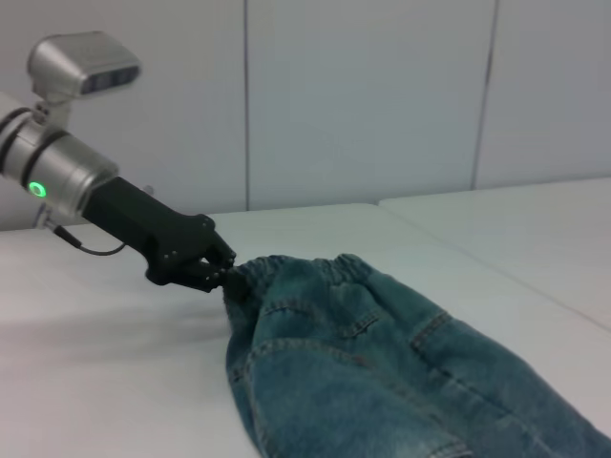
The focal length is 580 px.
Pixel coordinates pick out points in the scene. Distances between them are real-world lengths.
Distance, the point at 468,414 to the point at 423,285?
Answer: roughly 23.5 centimeters
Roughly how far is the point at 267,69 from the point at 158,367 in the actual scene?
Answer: ~48.2 centimeters
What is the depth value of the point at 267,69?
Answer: Maybe 79.0 centimeters.
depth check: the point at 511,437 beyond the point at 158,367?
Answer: No.
